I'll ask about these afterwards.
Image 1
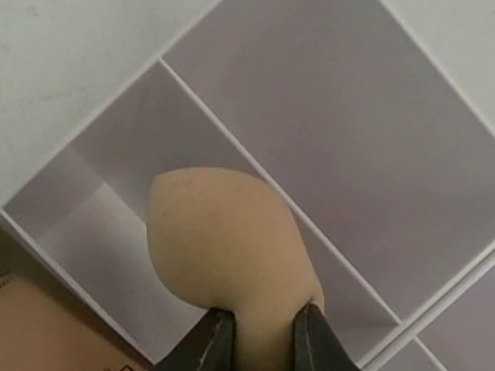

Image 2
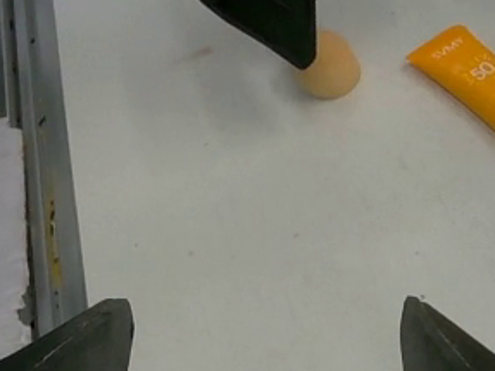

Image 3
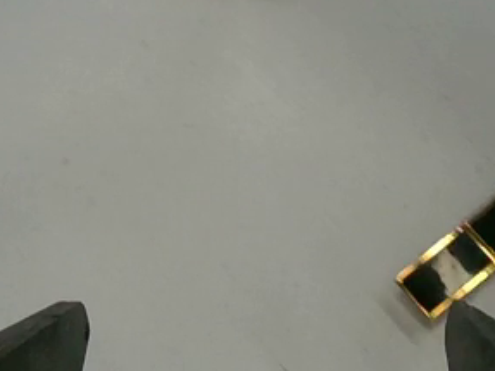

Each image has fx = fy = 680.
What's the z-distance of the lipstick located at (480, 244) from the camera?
27.1 cm
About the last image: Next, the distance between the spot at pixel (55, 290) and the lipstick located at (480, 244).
21.3 cm
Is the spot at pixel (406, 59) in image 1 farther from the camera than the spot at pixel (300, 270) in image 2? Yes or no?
no
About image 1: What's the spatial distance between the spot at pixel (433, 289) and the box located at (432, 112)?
4.7 cm
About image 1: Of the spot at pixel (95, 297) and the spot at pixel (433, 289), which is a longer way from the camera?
the spot at pixel (95, 297)
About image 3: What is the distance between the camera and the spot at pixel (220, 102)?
35.9 cm
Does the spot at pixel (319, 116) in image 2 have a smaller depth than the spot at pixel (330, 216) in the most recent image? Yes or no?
no
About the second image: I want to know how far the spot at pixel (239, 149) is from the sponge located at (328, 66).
7.8 cm
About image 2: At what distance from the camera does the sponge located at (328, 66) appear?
42.8 cm
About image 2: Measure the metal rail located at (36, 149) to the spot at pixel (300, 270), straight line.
22.7 cm
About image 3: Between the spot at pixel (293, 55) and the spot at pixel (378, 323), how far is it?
14.5 cm
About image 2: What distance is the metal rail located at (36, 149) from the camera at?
50.2 cm
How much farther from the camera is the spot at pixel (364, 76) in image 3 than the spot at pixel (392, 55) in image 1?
15.8 cm
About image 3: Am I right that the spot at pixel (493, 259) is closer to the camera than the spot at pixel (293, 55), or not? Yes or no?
yes
